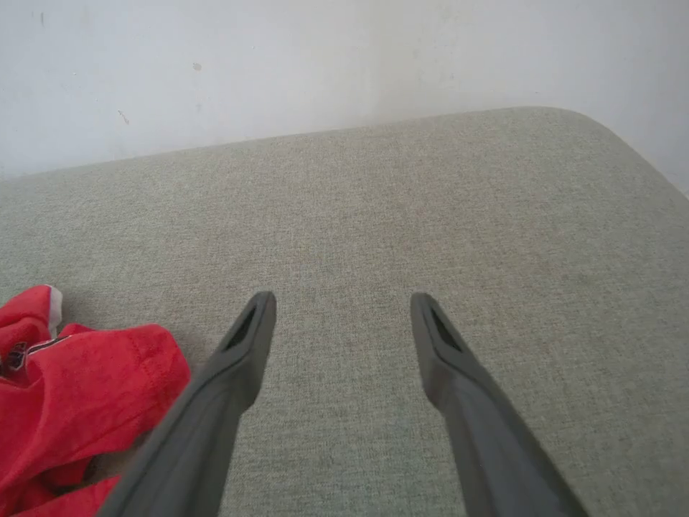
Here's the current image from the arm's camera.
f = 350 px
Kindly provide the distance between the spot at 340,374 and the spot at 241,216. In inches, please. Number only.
6.2
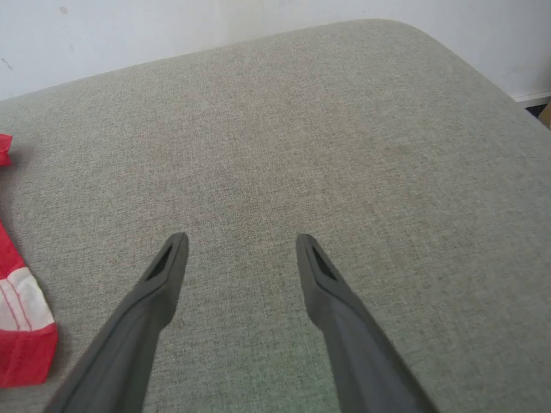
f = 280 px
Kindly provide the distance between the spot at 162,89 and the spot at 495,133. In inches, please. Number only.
11.3
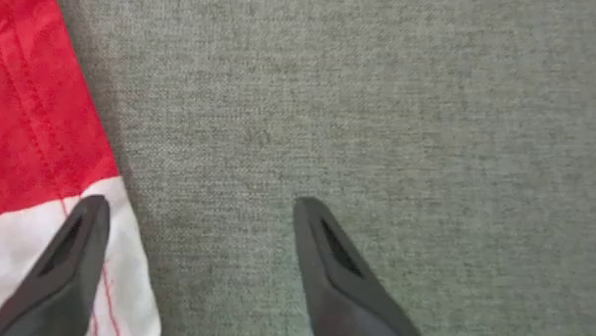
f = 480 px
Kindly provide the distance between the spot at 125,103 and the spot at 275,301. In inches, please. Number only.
2.8
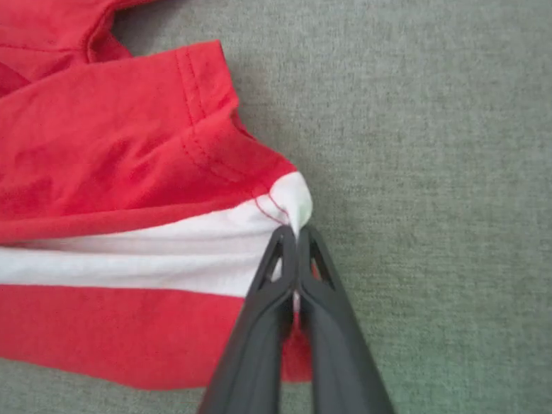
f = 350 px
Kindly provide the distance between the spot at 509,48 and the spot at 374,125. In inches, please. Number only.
2.7
